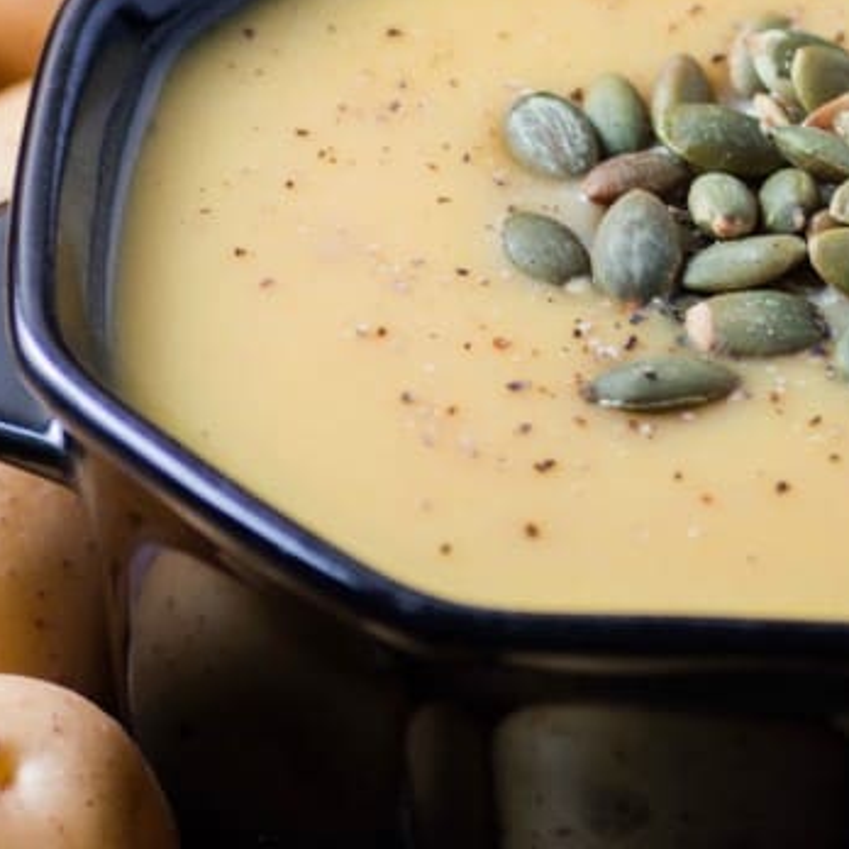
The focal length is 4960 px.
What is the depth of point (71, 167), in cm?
40.2
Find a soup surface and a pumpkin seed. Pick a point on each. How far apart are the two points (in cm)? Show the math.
Soup surface: at (798, 476), depth ≈ 38.3 cm
Pumpkin seed: at (664, 384), depth ≈ 38.7 cm
Difference in the image plane ≈ 1.3 cm
Depth difference = 38.7 - 38.3 = 0.4 cm
Distance = sqrt(difference in the image plane^2 + depth difference^2) = sqrt(1.3^2 + 0.4^2) = 1.4 cm
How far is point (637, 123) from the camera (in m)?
0.42
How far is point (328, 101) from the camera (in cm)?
42.3
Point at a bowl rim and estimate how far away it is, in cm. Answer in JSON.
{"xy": [728, 642], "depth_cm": 35.5}
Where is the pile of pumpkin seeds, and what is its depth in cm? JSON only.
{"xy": [767, 213], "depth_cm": 40.9}
